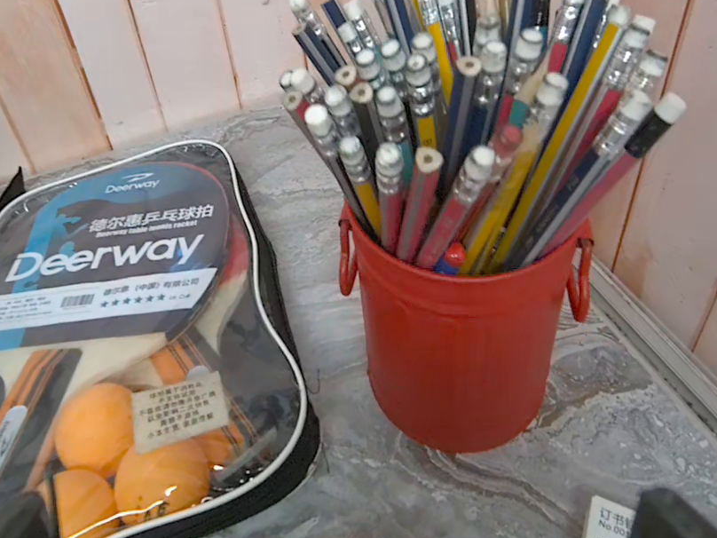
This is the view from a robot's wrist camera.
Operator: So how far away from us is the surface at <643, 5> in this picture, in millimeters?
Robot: 308
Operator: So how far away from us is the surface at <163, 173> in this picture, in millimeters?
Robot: 428
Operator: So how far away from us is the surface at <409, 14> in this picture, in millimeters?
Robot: 216
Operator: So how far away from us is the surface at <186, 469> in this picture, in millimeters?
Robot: 269
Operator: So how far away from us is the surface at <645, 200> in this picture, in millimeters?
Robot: 360
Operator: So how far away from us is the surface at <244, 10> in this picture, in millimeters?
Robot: 475
